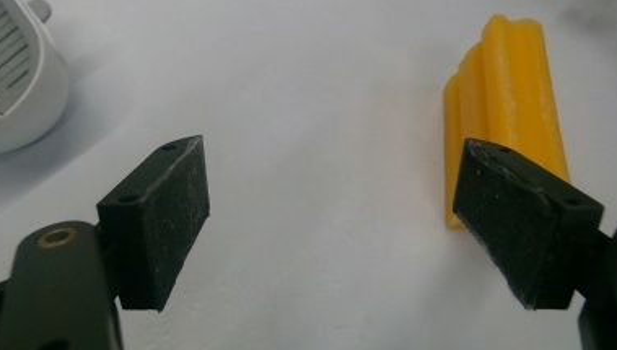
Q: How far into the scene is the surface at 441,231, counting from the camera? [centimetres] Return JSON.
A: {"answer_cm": 21.6}
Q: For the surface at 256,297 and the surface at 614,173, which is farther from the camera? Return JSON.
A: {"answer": "surface at 614,173"}
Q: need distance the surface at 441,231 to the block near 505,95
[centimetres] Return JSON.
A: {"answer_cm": 8.7}
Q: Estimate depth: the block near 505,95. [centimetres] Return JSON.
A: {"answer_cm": 17.4}
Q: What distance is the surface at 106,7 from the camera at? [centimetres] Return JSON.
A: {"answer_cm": 27.5}
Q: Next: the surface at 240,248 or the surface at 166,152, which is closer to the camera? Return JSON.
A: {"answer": "surface at 166,152"}
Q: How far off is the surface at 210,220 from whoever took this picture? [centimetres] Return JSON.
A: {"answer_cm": 21.2}
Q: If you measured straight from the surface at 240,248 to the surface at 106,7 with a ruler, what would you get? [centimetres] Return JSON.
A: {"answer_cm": 22.3}
